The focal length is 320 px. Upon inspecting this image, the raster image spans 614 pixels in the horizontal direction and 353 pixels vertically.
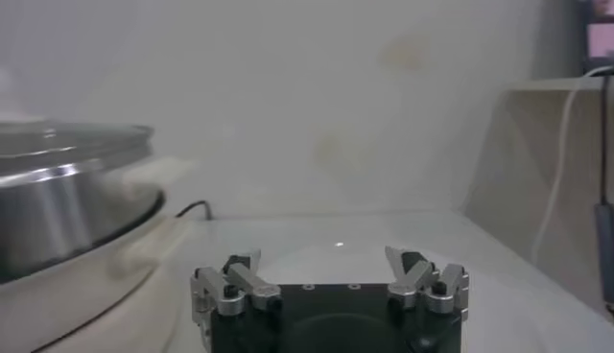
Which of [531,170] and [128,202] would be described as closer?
[128,202]

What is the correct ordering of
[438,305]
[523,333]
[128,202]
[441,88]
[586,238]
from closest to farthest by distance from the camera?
1. [438,305]
2. [128,202]
3. [523,333]
4. [586,238]
5. [441,88]

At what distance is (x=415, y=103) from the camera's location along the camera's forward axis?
654 mm

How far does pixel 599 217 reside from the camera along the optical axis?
16.02 inches

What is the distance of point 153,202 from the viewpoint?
29.7cm

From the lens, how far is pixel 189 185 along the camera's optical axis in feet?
2.16

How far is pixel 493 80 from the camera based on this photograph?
65.5 cm

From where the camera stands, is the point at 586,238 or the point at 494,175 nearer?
the point at 586,238

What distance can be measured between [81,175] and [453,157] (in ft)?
2.18

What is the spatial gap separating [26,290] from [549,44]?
2.903ft

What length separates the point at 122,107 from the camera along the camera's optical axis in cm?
61.9

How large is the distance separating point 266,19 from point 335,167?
0.32 m

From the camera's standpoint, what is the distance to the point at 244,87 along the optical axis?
62.4 centimetres

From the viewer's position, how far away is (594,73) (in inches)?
18.02

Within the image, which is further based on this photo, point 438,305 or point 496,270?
point 496,270

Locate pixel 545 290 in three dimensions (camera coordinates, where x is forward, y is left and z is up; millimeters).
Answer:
(411, -310, -142)

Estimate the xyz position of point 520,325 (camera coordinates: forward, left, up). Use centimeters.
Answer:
(34.3, -23.1, -15.7)

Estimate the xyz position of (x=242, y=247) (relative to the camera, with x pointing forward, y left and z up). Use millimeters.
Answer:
(542, 115, -112)

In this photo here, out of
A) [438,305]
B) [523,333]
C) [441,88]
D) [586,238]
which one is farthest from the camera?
[441,88]

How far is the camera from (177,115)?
62.8 centimetres

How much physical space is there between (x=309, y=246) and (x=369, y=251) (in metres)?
0.10

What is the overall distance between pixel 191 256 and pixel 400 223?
0.40 metres

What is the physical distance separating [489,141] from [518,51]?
7.48 inches
